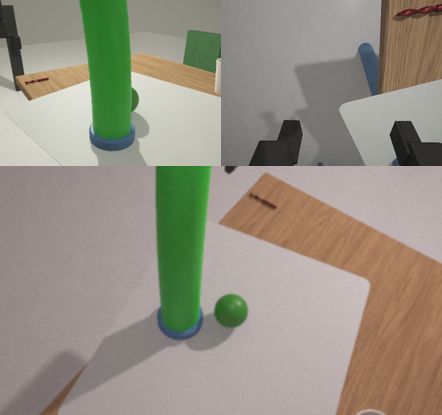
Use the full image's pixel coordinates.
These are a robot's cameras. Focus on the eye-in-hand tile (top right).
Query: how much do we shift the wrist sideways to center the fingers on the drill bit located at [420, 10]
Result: Close to 8.6 centimeters to the right.
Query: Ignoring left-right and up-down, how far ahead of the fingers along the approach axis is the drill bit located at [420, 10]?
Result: About 10.4 centimeters along the axis.
